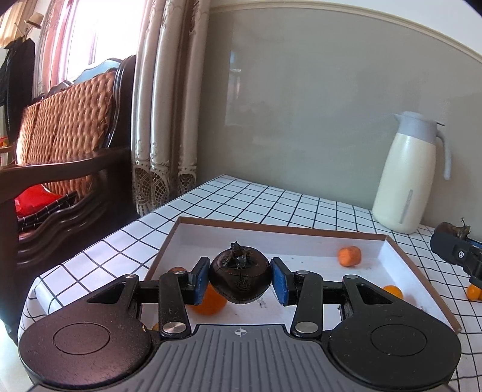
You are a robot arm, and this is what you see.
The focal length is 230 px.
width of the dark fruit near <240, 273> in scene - 3.6 cm
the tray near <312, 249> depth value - 31.8 cm
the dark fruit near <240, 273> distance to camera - 12.4 cm
